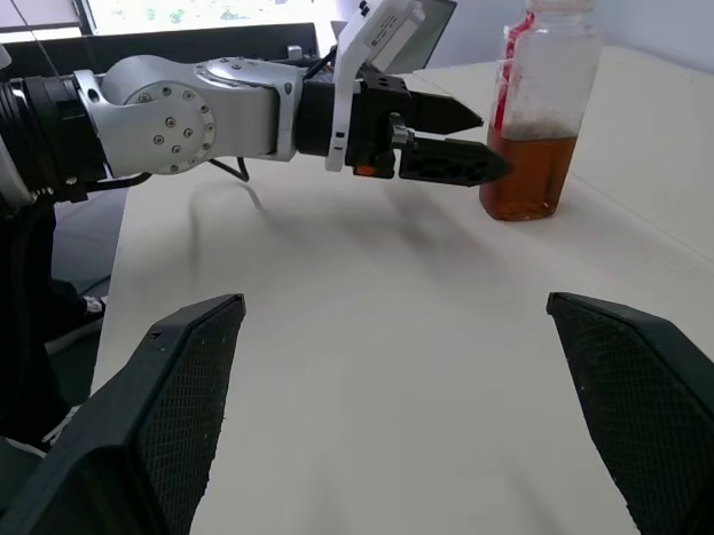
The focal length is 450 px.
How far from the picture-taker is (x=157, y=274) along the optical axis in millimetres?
309

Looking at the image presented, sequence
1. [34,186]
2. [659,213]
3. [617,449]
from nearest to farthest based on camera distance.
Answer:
[617,449] < [34,186] < [659,213]

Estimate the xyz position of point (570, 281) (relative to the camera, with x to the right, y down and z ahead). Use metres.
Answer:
(0.139, 0.009, 0.296)

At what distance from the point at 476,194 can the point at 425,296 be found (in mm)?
146

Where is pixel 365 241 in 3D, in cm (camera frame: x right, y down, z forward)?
(0.5, -1.9, 33.5)

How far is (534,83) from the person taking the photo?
11.72 inches

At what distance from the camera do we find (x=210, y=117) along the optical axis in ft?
0.87

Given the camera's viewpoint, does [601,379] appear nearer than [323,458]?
Yes

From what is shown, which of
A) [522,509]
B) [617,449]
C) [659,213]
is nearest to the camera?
[617,449]

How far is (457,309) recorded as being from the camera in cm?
27.5

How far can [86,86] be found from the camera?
0.24 m

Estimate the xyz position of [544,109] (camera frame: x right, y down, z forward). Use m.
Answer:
(0.127, -0.107, 0.306)

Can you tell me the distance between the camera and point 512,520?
0.573 feet

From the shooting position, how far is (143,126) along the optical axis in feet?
0.83

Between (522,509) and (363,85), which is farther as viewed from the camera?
(363,85)

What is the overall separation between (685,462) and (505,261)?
0.26 metres

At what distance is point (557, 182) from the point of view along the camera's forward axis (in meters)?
0.34

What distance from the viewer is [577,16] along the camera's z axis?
276mm

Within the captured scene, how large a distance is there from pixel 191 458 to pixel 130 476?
0.64 inches

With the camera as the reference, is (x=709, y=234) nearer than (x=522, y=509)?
No

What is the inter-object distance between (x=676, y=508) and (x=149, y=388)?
0.253 feet

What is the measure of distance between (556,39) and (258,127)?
0.20 meters

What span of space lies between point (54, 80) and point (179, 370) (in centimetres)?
26.0
